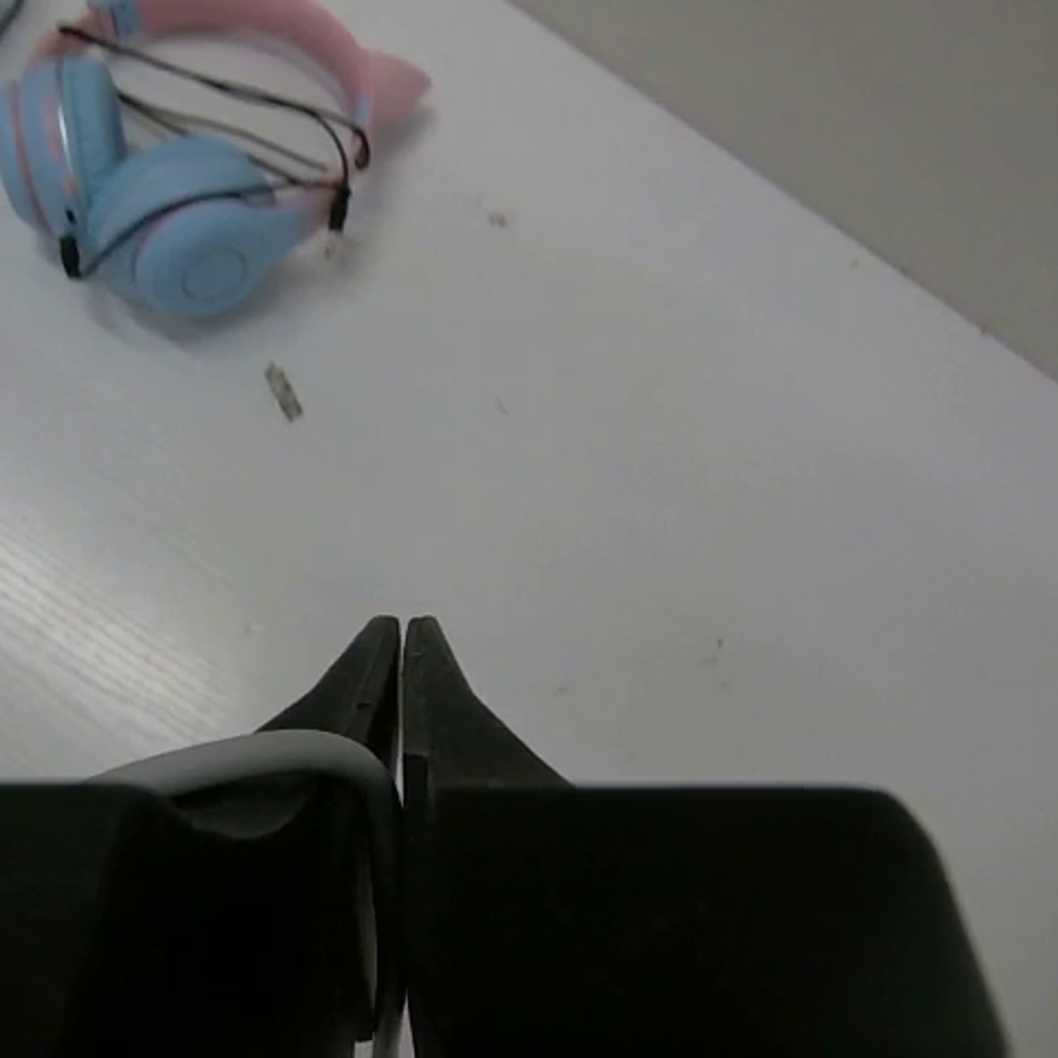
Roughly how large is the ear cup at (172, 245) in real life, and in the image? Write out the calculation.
Physical size ≈ 8.4 cm
Opposite edges: (128, 293), (251, 161)
Apparent size = √((251 − 128)² + (293 − 161)²) = 180 px
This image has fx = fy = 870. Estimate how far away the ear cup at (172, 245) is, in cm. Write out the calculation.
Depth = focal length × physical size / apparent size = 870 × 8.4 / 180 = 40.6 cm
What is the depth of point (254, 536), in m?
0.42
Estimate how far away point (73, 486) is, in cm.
41.1
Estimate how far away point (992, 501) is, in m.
0.51
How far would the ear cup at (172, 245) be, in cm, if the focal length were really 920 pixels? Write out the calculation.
Depth = focal length × physical size / apparent size = 920 × 8.4 / 180 = 42.9 cm
